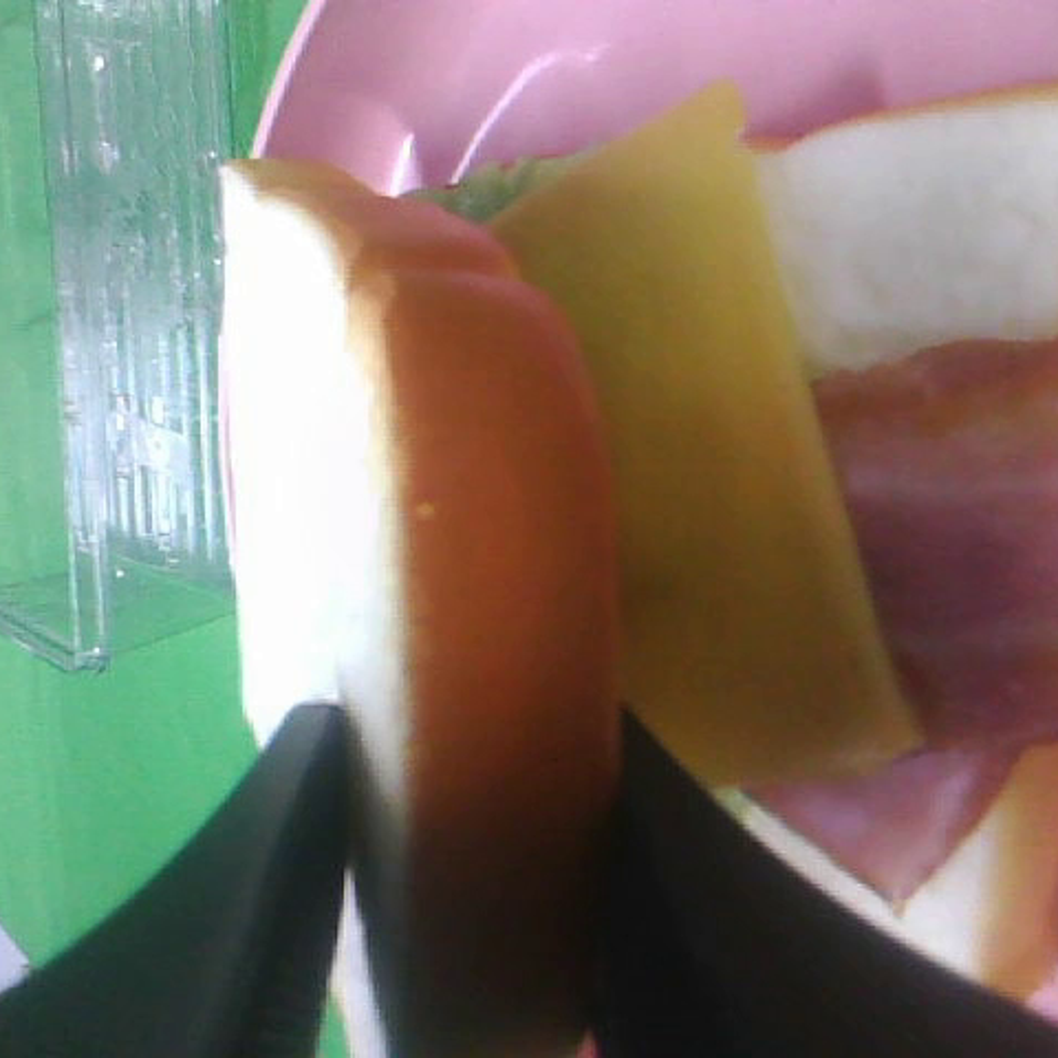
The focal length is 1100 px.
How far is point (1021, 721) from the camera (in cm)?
12.1
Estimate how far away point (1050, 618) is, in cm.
11.5
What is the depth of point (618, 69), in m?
0.183
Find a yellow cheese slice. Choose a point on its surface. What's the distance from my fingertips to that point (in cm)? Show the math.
Where the fingertips would meet: pixel (436, 777), depth ~ 12.0 cm
Yellow cheese slice: pixel (759, 673), depth ~ 13.5 cm
Forward = object depth - fingertip depth = 13.5 - 12.0 = 1.5 cm
Right of the fingertips ~ 3.9 cm
Down from the fingertips ~ -0.9 cm
Total distance = sqrt(forward**2 + right**2 + down**2) = sqrt(1.5**2 + 3.9**2 + (-0.9)**2) = 4.3 cm
